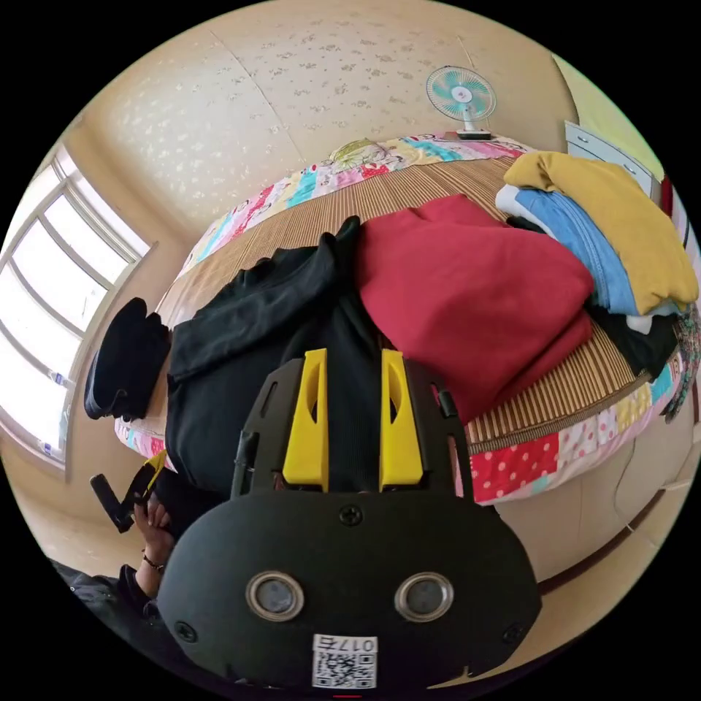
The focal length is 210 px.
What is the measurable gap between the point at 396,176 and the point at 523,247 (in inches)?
27.76

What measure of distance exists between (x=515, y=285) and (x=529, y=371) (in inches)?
3.91

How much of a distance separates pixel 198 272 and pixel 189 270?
0.277 metres

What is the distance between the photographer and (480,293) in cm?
19.1

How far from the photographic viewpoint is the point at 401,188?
539mm

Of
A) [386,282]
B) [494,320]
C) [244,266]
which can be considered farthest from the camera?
[244,266]

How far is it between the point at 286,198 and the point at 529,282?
121.5cm

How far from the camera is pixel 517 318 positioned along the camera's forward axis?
17.9 centimetres

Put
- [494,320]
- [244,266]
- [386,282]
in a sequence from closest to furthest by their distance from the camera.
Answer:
[494,320]
[386,282]
[244,266]

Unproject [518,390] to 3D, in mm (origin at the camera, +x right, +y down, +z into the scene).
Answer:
(191, 36, 189)

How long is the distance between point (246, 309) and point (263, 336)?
0.116 m

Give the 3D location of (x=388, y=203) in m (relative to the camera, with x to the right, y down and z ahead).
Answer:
(0.110, -0.463, 0.507)

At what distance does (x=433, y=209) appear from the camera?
307 millimetres

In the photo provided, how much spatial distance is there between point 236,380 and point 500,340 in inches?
15.53

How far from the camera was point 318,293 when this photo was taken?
319 millimetres

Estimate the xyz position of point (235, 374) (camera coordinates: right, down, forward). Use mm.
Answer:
(-213, 28, 344)

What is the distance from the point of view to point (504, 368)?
175 millimetres

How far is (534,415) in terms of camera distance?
179 mm

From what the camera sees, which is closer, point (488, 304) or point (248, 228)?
point (488, 304)

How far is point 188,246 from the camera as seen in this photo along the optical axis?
5.223 ft

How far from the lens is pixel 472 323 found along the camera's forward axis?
0.615ft

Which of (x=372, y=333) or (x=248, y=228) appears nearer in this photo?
(x=372, y=333)
